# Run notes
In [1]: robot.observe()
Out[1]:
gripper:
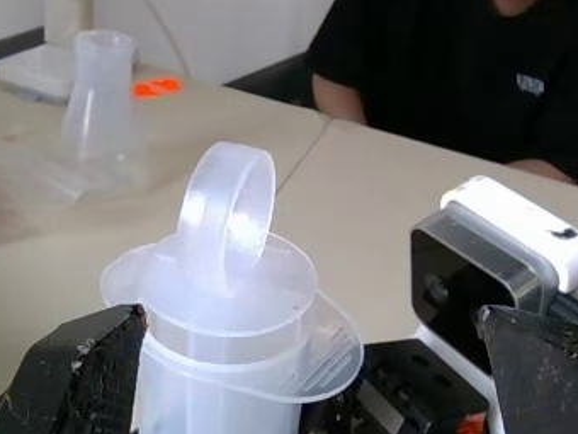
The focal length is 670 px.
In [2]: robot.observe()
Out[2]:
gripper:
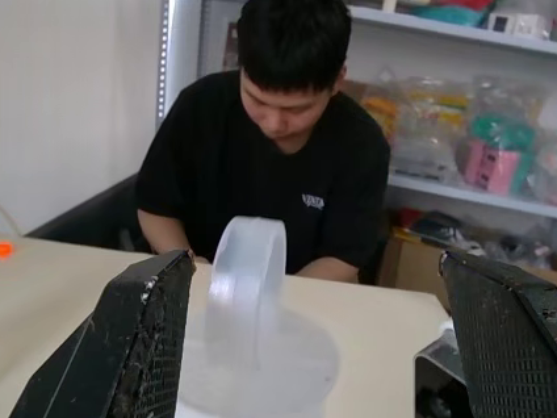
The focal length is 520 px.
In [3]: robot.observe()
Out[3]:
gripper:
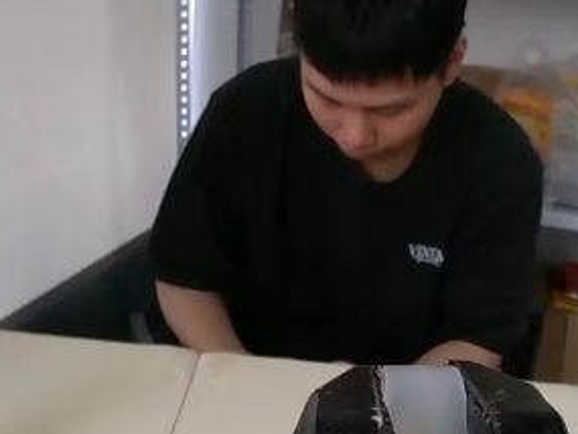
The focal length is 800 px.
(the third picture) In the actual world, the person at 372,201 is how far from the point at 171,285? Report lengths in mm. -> 270
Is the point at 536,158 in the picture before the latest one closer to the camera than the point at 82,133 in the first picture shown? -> No.
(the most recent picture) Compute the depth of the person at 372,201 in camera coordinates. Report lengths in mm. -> 951
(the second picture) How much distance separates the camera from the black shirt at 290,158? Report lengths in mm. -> 956
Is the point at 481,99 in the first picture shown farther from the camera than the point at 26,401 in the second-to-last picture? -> Yes.
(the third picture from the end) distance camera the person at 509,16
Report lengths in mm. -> 1002
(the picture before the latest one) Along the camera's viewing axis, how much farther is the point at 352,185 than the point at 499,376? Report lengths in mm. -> 892
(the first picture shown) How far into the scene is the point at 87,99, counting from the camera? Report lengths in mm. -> 554
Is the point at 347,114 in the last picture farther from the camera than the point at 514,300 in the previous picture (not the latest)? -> Yes.
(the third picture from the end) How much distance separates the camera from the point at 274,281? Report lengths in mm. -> 141
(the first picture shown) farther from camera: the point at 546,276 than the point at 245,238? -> Yes.
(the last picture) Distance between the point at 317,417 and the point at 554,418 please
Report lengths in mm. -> 24
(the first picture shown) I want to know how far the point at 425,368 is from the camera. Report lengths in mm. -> 209
